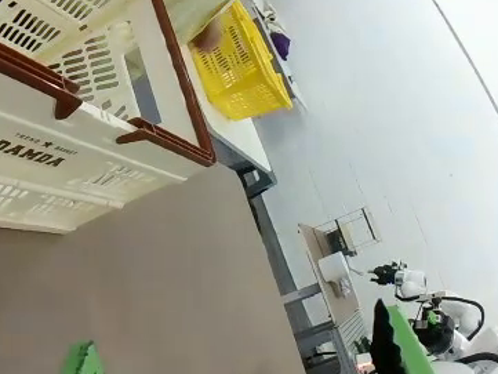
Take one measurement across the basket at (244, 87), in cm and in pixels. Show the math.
Physical size ~ 22.6 cm
Edge pixels: (201, 80), (269, 51)
Size in the image = sqrt((269 - 201)**2 + (80 - 51)**2) = 74 px
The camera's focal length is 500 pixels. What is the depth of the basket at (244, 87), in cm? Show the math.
Distance = focal length * physical size / size in the image = 500 * 22.6 / 74 = 152.7 cm
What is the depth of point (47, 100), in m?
0.29
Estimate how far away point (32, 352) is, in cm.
45.1
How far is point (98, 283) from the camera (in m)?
0.60
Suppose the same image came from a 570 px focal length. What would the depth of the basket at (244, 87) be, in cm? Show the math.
Distance = focal length * physical size / size in the image = 570 * 22.6 / 74 = 174.1 cm
